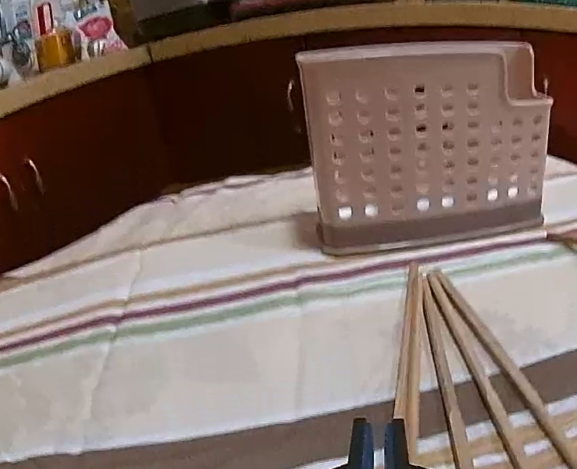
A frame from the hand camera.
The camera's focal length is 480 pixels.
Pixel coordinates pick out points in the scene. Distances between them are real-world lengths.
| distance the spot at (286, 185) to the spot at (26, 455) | 0.411 metres |
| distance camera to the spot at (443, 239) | 0.352 metres |
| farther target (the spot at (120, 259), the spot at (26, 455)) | The spot at (120, 259) |
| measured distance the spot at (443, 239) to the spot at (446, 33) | 0.484 metres |
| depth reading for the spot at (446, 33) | 0.688 metres |
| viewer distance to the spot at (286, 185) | 0.565 metres |
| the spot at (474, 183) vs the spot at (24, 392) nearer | The spot at (24, 392) |
